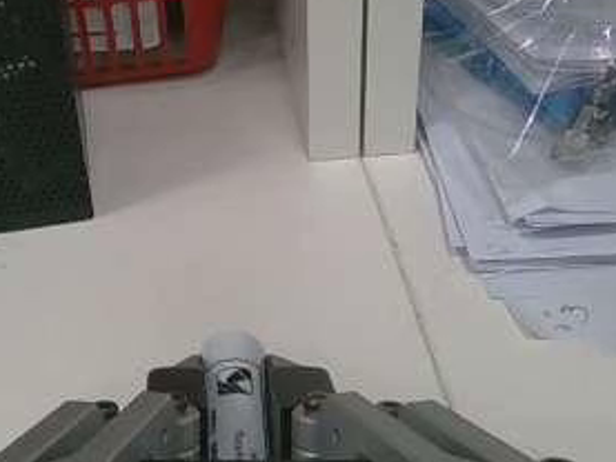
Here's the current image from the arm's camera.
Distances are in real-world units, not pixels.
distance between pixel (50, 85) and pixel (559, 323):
6.4 inches
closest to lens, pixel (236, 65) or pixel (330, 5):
pixel (330, 5)
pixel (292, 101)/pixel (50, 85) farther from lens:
pixel (292, 101)
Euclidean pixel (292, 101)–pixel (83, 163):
4.3 inches
